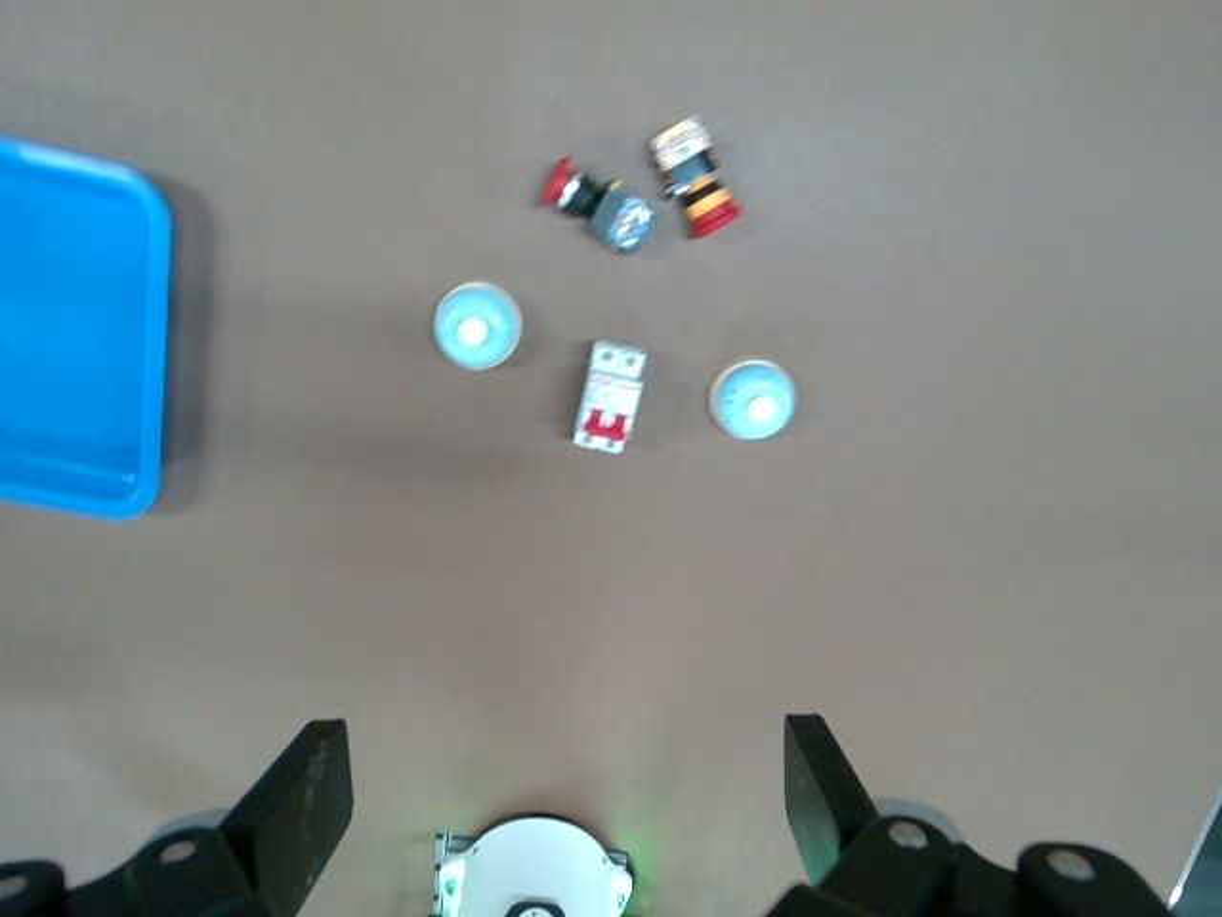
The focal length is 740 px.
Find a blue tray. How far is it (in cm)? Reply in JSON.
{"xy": [83, 220], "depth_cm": 53.3}
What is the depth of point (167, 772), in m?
0.68
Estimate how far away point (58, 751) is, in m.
0.67
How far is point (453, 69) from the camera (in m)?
0.52
